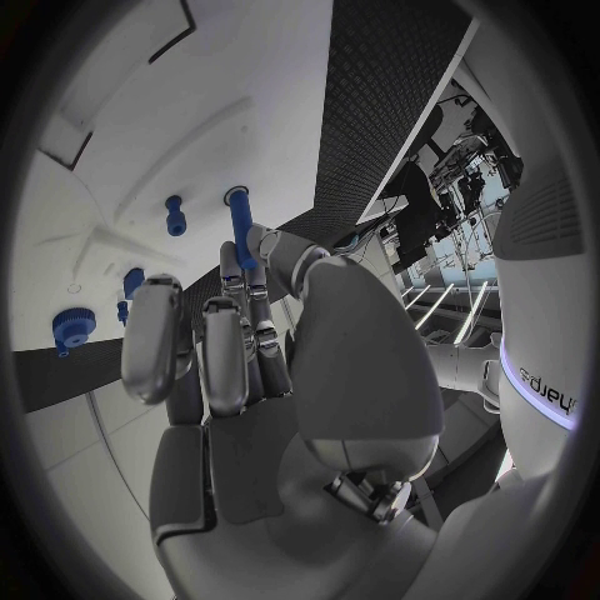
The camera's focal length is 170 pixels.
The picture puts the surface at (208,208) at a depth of 12.0 cm.
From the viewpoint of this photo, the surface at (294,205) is 20.1 cm away.
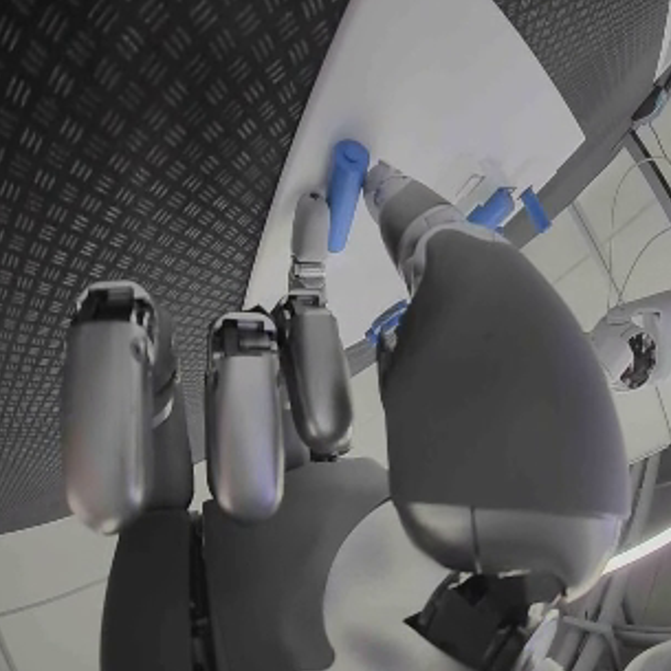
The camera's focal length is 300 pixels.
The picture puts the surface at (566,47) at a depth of 10.6 cm.
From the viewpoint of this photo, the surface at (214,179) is 9.3 cm away.
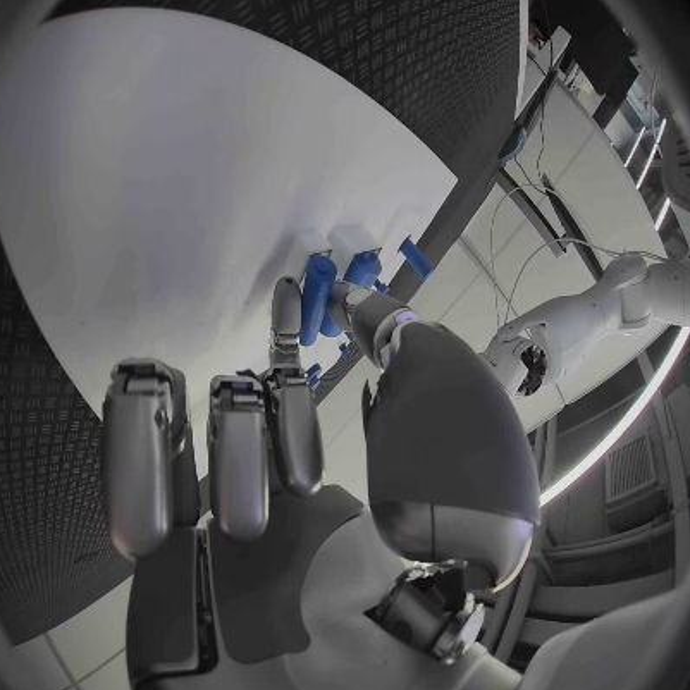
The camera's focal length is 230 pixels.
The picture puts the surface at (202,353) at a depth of 11.1 cm.
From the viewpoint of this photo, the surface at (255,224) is 8.7 cm away.
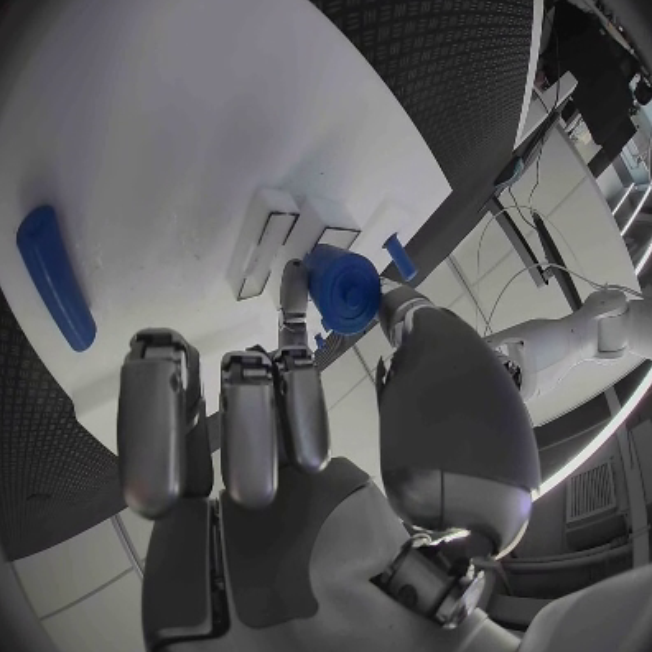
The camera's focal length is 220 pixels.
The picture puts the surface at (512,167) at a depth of 38.4 cm.
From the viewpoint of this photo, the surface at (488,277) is 122.6 cm away.
